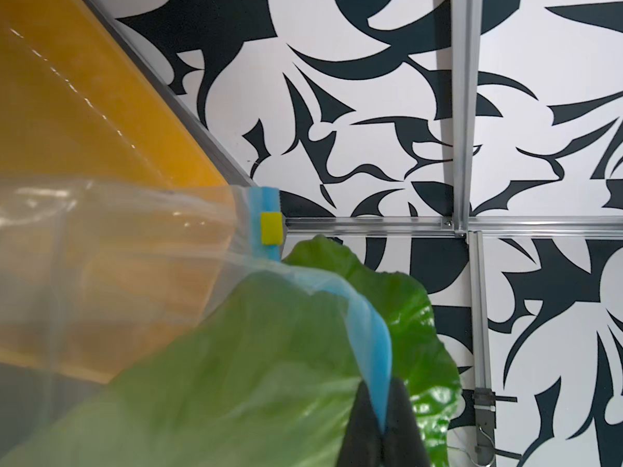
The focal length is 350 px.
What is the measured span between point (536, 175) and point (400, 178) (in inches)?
9.58

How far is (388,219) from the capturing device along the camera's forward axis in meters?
0.800

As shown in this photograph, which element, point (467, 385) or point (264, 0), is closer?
point (264, 0)

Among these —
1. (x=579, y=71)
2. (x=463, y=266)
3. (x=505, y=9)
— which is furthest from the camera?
(x=463, y=266)

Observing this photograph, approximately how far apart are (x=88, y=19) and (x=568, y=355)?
0.817m

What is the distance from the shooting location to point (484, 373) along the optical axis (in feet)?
2.044

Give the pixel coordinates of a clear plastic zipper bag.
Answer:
(45,248)

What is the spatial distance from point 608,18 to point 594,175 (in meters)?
0.302

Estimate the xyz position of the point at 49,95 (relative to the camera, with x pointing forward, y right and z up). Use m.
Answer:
(0.367, -0.239, 0.123)

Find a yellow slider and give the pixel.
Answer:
(270, 229)

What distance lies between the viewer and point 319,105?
51.8 cm

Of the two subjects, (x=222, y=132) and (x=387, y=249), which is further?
(x=387, y=249)

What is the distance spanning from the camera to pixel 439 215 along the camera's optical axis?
2.455ft

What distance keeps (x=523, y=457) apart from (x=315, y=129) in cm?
62.8

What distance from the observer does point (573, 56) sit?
34.6 cm

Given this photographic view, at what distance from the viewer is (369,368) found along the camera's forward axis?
0.220ft

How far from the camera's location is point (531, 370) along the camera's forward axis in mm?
605

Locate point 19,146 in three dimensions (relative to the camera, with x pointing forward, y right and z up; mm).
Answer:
(352, -248, 74)

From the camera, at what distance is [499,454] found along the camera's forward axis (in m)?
0.582
